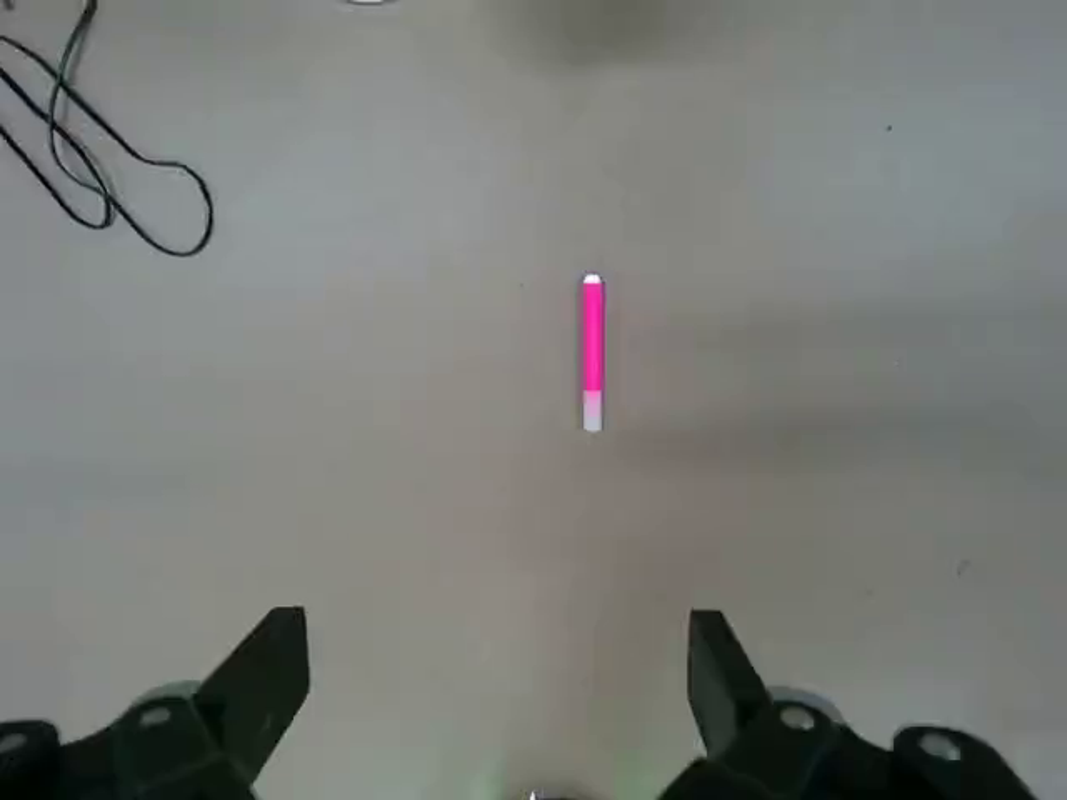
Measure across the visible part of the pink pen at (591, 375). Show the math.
Physical size ~ 13.5 cm
Opposite edges: (591, 274), (591, 430)
Size in the image = 430 - 274 = 156 px
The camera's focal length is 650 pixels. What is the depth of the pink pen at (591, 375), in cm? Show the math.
Depth = focal length * physical size / size in the image = 650 * 13.5 / 156 = 56.2 cm
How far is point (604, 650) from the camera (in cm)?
62.9
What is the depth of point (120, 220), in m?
0.555
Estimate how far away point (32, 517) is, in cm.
62.2
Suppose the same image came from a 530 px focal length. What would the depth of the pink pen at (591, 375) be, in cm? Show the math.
Depth = focal length * physical size / size in the image = 530 * 13.5 / 156 = 45.9 cm
